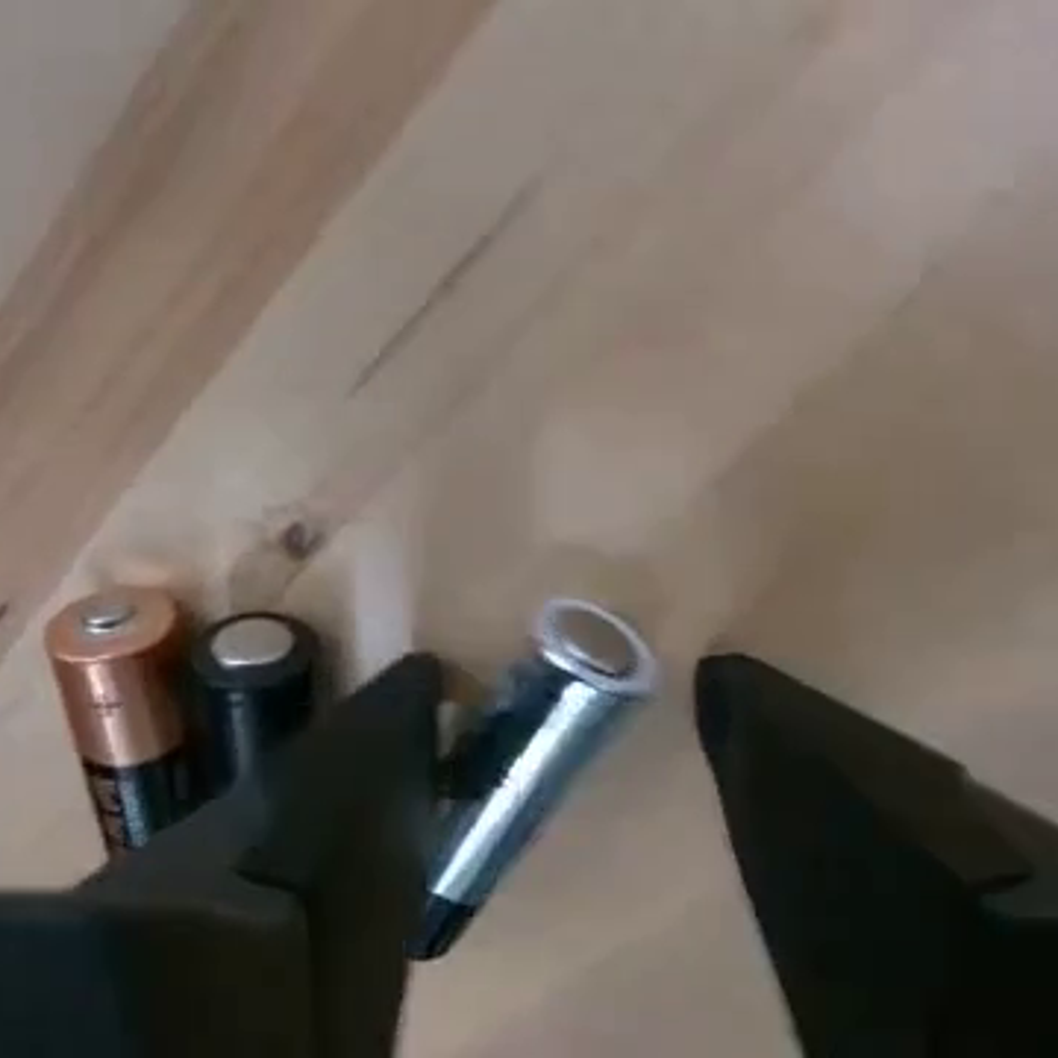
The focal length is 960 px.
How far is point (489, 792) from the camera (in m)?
0.100
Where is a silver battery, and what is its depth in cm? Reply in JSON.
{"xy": [521, 762], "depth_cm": 9.9}
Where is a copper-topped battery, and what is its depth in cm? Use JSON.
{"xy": [119, 715], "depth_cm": 10.0}
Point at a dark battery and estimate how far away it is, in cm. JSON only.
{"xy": [257, 697], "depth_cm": 9.8}
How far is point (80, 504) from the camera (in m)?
0.101
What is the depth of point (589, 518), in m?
0.095
